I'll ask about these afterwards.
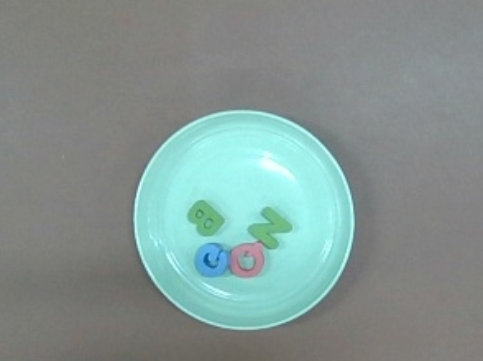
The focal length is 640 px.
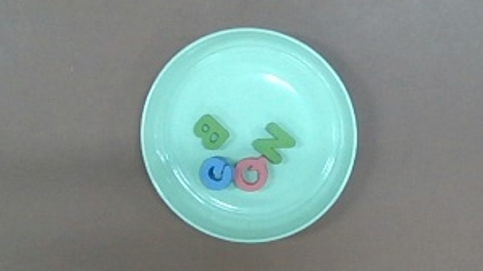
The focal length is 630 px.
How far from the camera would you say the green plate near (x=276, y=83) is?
582mm.
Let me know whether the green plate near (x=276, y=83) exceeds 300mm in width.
No.
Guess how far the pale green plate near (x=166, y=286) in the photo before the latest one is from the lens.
585mm.
